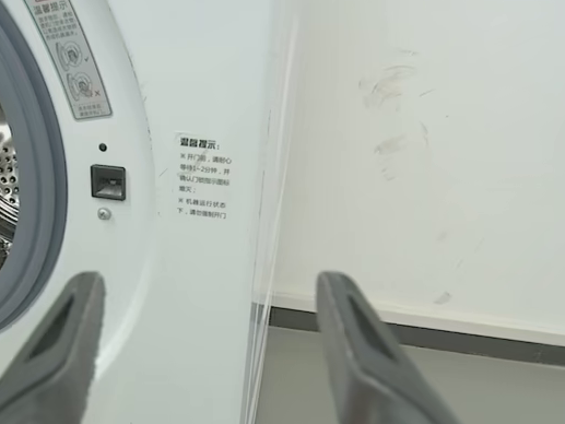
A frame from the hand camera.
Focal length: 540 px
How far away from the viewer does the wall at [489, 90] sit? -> Roughly 87.3 centimeters
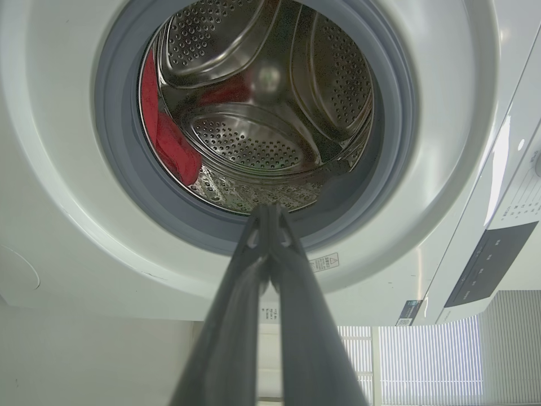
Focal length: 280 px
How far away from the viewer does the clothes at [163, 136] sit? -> Roughly 47.1 centimeters
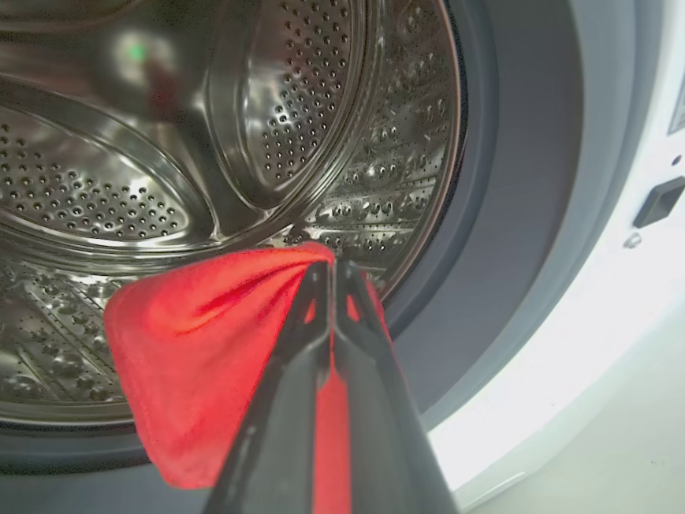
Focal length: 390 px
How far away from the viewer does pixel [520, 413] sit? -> Roughly 28.4 centimeters
